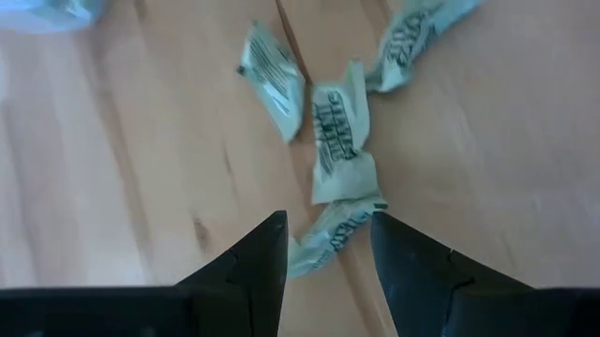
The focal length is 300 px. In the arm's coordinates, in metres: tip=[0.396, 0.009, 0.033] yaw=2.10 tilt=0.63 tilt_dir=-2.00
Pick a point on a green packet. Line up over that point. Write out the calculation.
Green packet: at (269, 69)
Spot straight below the gripper: (338, 223)
Error right in the picture ≈ -0.033 m
Error up in the picture ≈ 0.071 m
Picture right, in the arm's axes = (cos(yaw), sin(yaw)) = (cos(2.10), sin(2.10)) = (-0.505, 0.863)
Picture up, in the arm's axes = (-sin(yaw), cos(yaw)) = (-0.863, -0.505)
Move = error right × picture right + error up × picture up = -0.033 × (-0.505, 0.863) + 0.071 × (-0.863, -0.505) = (-0.045, -0.064) m
Target = tip + move = (0.396, 0.009) + (-0.045, -0.064) = (0.351, -0.055) m
Length of the move = √((-0.045)² + (-0.064)²) = 0.078 m
Lined up before moving (within 0.02 m)? 0.078 ≥ 0.02, so no
